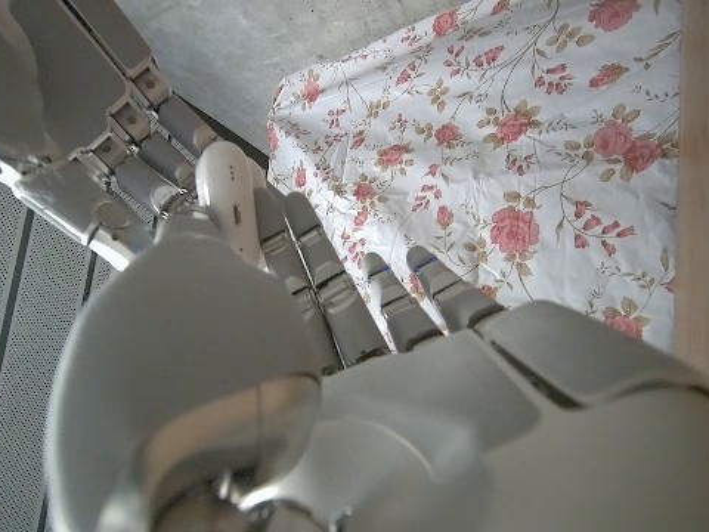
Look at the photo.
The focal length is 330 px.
Could you estimate how far the point at (59, 330) is from the camera? Report lengths in millimetres. Answer in JSON.
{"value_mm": 1027}

I'd like the distance from the camera to the point at (358, 226). Report lengths in millimetres. Answer in JSON.
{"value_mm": 778}

Work out how far the point at (89, 274) is from the camera's viewpoint. Report lengths in millimetres. Answer in JSON.
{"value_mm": 1110}

The point at (34, 315) and the point at (588, 104): which one is nearer to the camera? Answer in JSON.
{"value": "point at (588, 104)"}

How far off is the point at (489, 203) from whoever took this picture? Report lengths in millimetres. Answer in JSON.
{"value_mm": 659}

